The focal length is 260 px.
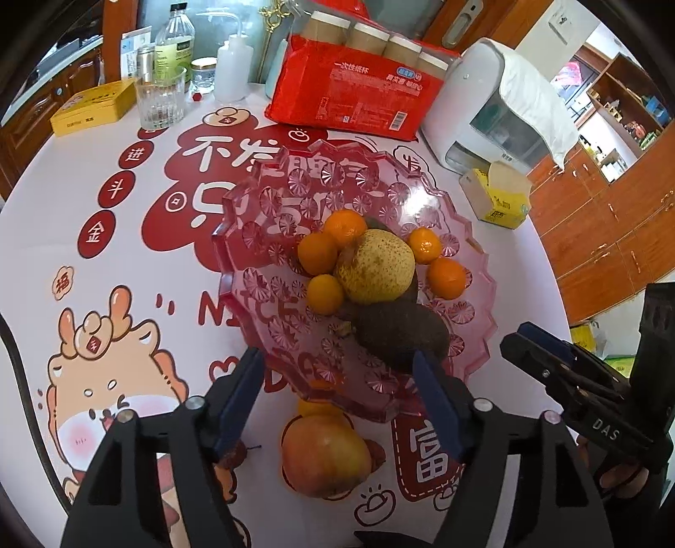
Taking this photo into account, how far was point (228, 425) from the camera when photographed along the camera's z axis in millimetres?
73

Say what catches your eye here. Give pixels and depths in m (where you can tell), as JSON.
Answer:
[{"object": "small orange", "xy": [325, 294], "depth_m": 0.218}, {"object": "yellow tin", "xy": [93, 108]}, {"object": "apple", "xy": [323, 455], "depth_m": 0.139}, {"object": "partly hidden orange", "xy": [321, 407]}, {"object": "yellow tissue box", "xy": [498, 198], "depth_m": 0.385}, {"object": "white appliance", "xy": [494, 110], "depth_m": 0.306}]

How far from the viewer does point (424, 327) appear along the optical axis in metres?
0.18

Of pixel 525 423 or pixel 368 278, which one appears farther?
pixel 368 278

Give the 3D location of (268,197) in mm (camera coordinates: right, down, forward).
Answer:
(-61, -80, 222)

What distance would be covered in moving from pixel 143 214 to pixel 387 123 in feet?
1.33

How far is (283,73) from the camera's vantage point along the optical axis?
0.27 m

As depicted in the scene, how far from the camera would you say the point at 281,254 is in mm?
237

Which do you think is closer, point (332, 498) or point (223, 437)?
point (223, 437)

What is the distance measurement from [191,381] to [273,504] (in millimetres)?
129

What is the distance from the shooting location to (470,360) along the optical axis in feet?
0.66

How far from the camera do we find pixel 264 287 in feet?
0.64

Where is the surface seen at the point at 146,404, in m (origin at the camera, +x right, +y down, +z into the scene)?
(-0.159, 0.099, 0.158)

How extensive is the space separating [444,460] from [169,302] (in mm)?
325

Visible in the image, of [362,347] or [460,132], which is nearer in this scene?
[362,347]

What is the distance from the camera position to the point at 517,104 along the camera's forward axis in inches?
10.28

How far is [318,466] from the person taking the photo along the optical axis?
0.14 metres

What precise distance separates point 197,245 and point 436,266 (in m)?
0.24
